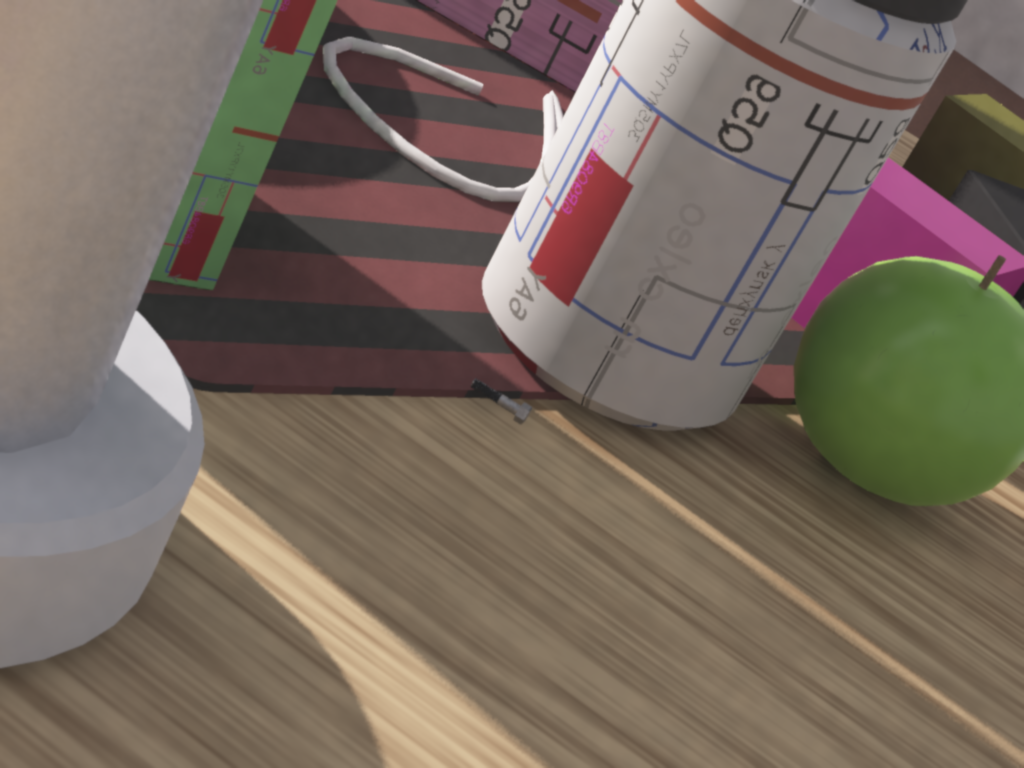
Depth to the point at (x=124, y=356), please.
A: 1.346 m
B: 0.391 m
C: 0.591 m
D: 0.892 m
B
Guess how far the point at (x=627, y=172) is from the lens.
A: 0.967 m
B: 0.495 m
B
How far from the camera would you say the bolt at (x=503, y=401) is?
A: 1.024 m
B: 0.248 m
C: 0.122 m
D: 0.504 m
D
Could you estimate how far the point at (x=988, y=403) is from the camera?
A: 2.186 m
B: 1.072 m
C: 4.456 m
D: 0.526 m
D
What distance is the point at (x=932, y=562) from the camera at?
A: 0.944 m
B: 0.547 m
B
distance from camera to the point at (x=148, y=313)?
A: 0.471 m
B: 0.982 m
A
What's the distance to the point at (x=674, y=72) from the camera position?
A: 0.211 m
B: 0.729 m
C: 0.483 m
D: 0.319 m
C
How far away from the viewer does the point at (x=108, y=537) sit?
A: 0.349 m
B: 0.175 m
A
